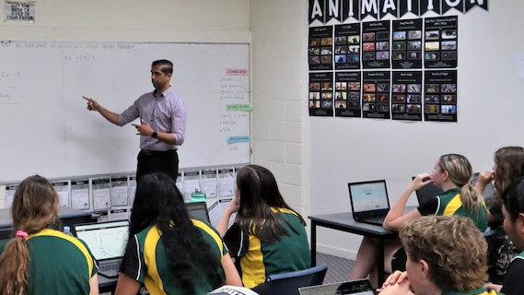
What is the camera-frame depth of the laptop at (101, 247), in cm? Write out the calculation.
Edge pixels: (108, 222), (108, 277)
True size parallel to the image plane ~ 25.4 cm
Size in the image = 277 - 222 = 55 px
Focal length ~ 870 px
Depth = focal length * true size / size in the image = 870 * 25.4 / 55 = 401.8 cm
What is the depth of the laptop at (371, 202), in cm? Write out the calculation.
Edge pixels: (377, 179), (377, 225)
True size parallel to the image plane ~ 27.8 cm
Size in the image = 225 - 179 = 46 px
Depth = focal length * true size / size in the image = 870 * 27.8 / 46 = 525.8 cm
